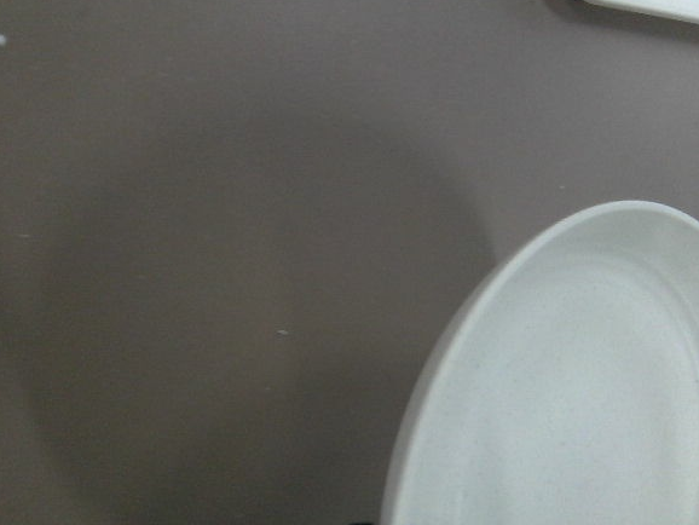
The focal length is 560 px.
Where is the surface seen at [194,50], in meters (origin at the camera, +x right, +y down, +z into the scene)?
(-0.046, -0.062, 0.164)

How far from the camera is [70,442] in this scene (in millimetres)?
150

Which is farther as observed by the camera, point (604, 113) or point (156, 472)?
point (604, 113)

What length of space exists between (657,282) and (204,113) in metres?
0.18

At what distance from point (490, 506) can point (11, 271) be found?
0.529 ft

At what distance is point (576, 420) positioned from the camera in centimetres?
21.0

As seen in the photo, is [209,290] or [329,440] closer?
[209,290]

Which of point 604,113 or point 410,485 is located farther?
point 604,113

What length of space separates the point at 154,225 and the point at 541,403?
14.4 centimetres

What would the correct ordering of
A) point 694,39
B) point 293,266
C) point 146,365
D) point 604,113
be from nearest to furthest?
1. point 146,365
2. point 293,266
3. point 604,113
4. point 694,39

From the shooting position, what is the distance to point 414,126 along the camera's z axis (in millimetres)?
203

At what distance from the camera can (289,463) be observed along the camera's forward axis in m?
0.18

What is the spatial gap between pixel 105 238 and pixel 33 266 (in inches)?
0.75

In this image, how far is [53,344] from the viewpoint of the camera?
0.485ft

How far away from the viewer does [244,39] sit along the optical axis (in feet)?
0.56

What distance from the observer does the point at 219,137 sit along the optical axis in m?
0.17

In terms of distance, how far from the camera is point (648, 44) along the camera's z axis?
0.867 feet

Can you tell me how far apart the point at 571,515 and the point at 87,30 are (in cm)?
22.6

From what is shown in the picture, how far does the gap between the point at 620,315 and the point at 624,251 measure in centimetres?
2.6

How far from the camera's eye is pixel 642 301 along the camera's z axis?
0.737 feet

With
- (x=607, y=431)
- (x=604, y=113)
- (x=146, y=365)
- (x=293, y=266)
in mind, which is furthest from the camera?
(x=604, y=113)

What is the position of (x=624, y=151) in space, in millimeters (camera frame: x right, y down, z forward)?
(126, -51, 259)

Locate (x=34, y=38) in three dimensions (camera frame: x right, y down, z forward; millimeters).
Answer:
(-82, -58, 144)
